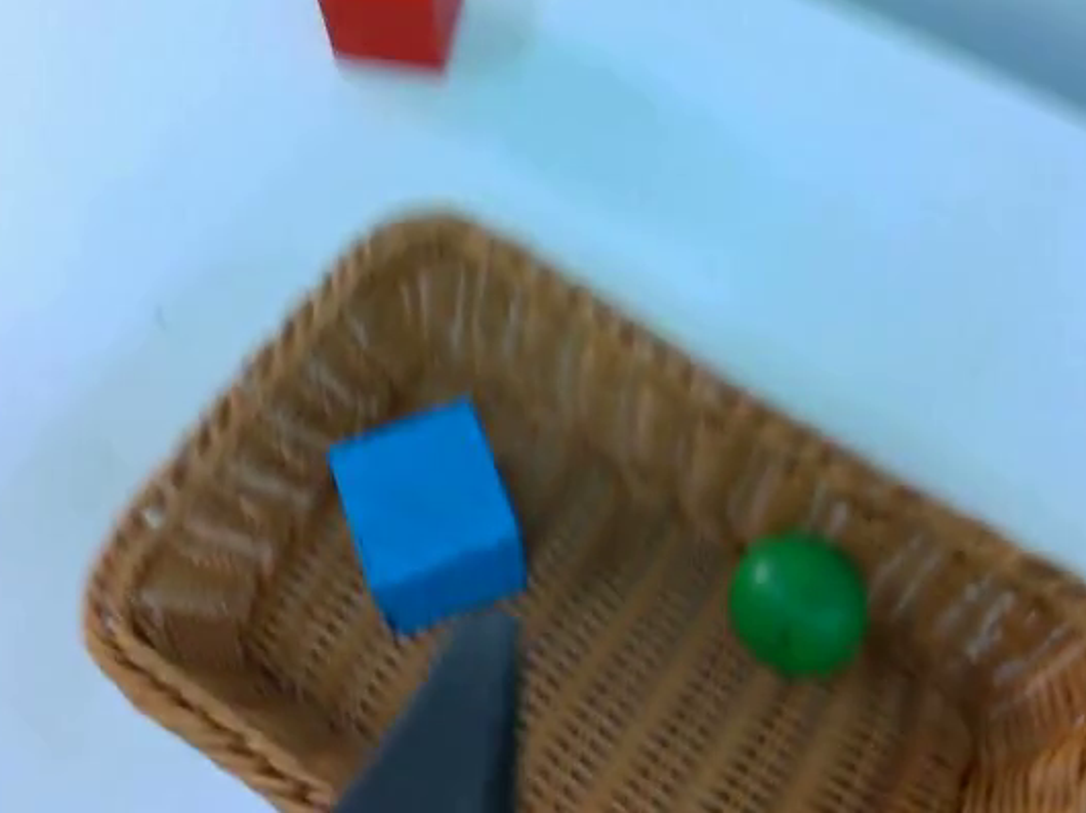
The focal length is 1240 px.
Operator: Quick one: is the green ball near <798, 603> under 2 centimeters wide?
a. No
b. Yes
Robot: a.
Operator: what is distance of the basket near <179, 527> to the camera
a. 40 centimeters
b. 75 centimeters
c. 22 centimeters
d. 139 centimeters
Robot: a.
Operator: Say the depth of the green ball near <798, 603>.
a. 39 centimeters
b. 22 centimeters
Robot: a.
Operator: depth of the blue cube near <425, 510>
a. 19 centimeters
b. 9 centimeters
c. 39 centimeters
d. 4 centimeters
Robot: c.
